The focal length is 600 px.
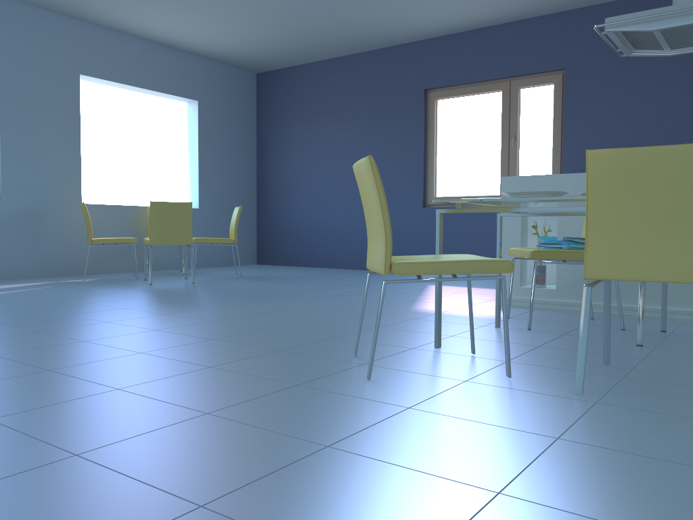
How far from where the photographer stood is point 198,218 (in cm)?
716

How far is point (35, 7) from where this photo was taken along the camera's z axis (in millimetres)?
5523

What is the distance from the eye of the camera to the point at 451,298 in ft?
13.5

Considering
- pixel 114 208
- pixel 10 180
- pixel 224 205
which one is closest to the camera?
pixel 10 180

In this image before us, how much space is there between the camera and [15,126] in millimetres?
5415

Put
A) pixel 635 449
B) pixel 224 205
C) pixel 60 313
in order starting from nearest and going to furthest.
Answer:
pixel 635 449 < pixel 60 313 < pixel 224 205

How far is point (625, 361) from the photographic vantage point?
2.18 metres

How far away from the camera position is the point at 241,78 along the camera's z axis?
25.1 feet

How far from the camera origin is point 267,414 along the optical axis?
1534 millimetres

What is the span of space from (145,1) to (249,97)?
8.09ft

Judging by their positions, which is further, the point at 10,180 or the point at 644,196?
the point at 10,180

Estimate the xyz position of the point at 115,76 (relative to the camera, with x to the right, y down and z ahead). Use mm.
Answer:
(-2389, -1899, 6204)

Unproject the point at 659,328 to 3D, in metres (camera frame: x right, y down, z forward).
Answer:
(1.53, 0.33, 2.93)

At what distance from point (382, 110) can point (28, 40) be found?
11.7 ft

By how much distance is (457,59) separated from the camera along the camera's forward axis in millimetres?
6184

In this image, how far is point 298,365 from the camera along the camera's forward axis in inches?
82.1

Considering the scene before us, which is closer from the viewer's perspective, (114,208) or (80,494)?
(80,494)

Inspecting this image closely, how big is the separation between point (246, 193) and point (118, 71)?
218 cm

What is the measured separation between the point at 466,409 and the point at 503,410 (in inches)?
3.8

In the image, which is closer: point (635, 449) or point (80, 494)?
point (80, 494)

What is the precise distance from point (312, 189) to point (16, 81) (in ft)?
10.8

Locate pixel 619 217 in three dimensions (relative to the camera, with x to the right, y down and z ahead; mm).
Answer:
(759, -119, 1669)

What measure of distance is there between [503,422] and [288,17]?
5160 millimetres
